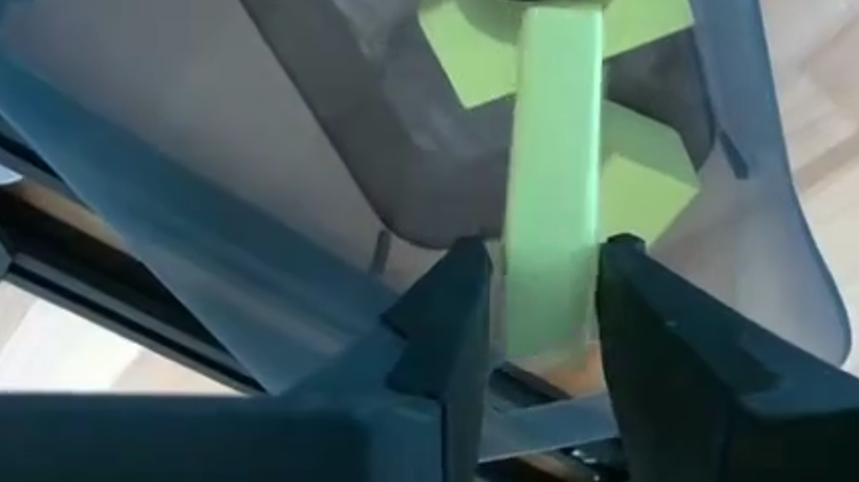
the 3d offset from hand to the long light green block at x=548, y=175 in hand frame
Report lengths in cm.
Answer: right 0.1cm, up 1.9cm, back 0.3cm
